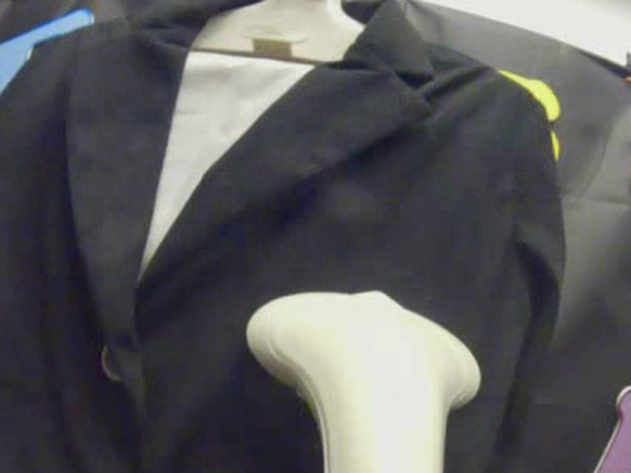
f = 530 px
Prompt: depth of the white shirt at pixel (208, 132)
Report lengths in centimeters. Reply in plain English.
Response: From the lens, the white shirt at pixel (208, 132) is about 31.2 centimeters away.

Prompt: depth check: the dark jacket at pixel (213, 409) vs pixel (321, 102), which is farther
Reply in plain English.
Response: As for the dark jacket at pixel (213, 409) and pixel (321, 102), the farther away is pixel (321, 102).

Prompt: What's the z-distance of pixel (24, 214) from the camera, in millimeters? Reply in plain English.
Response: The camera sees pixel (24, 214) at a depth of 271 millimeters.

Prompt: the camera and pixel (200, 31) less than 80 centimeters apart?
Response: yes

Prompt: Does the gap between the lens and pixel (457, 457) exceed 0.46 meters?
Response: no

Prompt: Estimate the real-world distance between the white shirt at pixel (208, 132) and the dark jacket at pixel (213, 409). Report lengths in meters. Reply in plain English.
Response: Measured in 3D, the distance from the white shirt at pixel (208, 132) to the dark jacket at pixel (213, 409) is 0.184 meters.

